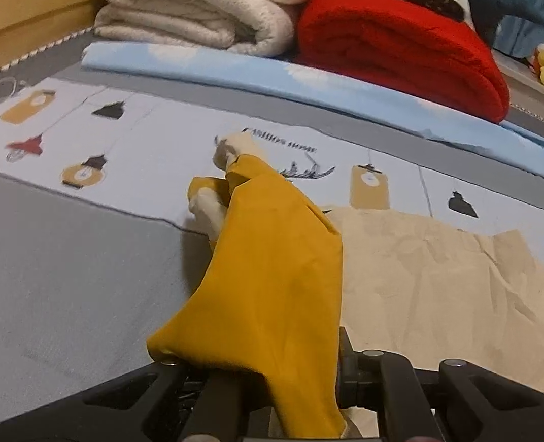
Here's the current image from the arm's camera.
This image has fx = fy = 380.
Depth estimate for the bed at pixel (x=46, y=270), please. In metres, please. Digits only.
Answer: 0.346
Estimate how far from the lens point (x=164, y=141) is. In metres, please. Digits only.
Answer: 0.558
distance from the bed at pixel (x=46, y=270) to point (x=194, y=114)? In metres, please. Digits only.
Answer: 0.385
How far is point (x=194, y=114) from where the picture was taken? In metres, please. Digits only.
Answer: 0.636
